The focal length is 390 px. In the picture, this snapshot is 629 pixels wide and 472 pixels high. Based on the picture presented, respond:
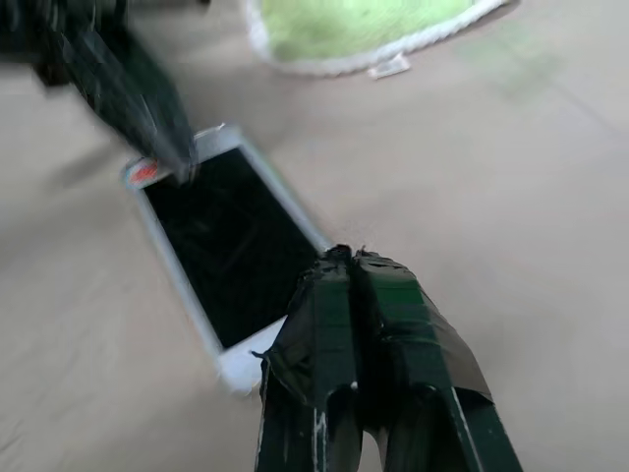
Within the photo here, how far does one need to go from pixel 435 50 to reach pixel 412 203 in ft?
0.373

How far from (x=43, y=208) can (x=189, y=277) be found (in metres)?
0.082

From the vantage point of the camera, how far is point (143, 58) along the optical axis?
150 millimetres

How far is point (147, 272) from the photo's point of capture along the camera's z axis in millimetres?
157

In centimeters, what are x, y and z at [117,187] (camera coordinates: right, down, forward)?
(-8.8, -2.2, 17.7)

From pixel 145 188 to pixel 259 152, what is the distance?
0.180ft

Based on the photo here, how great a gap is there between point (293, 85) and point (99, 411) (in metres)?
0.180

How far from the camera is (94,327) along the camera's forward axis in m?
0.144

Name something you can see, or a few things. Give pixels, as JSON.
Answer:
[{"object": "phone", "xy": [227, 246]}]

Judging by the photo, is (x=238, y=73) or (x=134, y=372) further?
(x=238, y=73)

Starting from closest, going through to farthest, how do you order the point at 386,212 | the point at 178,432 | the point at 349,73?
the point at 178,432
the point at 386,212
the point at 349,73

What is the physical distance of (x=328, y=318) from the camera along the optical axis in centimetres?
6.5

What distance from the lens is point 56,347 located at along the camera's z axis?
14.0cm

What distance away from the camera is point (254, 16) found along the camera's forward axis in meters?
0.243

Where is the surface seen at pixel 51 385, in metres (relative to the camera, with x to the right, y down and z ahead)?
(-0.089, 0.052, 0.133)

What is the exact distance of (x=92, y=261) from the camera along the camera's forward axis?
15.9 centimetres

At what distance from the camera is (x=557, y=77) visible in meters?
0.213

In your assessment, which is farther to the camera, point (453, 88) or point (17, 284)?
point (453, 88)
